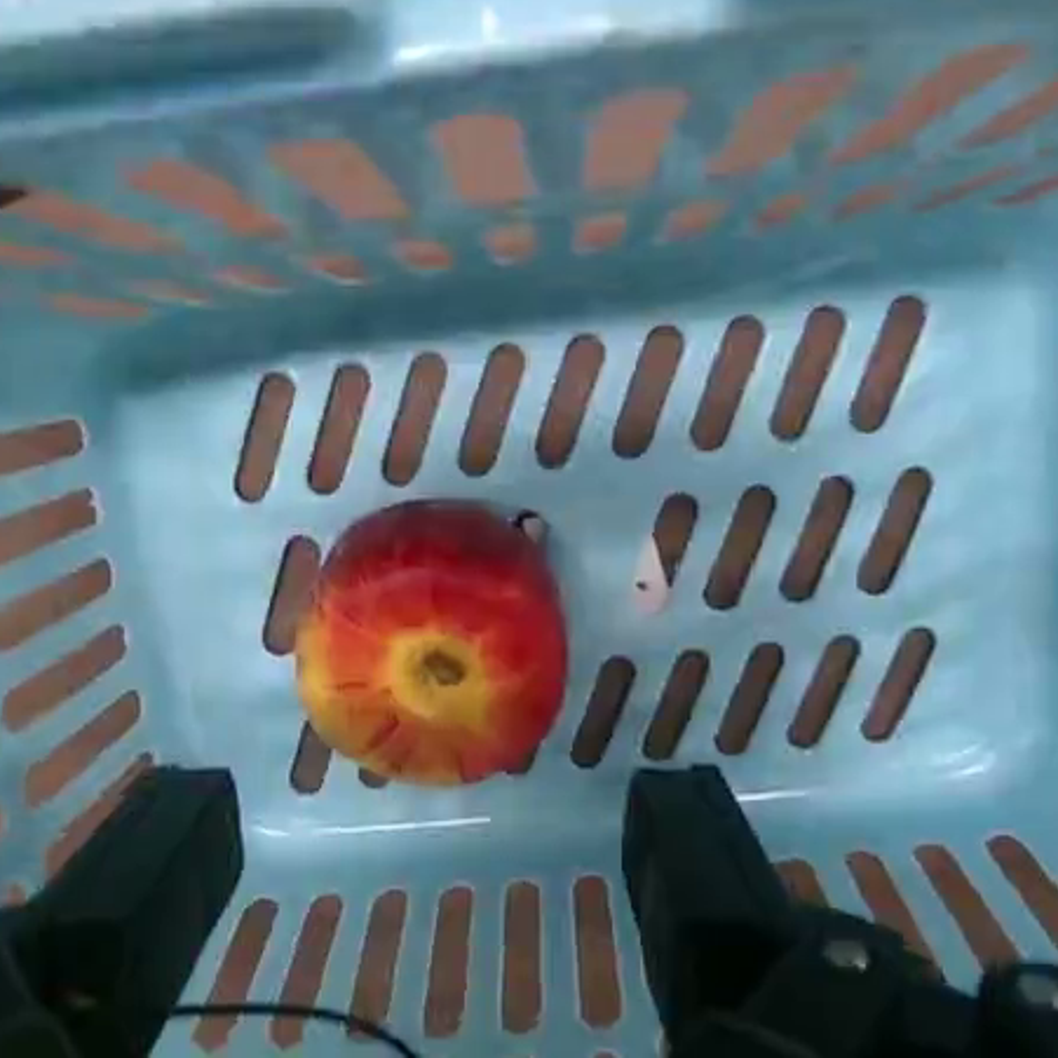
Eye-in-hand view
- farther object (the basket near [789, 266] | the apple near [430, 629]): the basket
- the apple near [430, 629] measured width: 6 cm
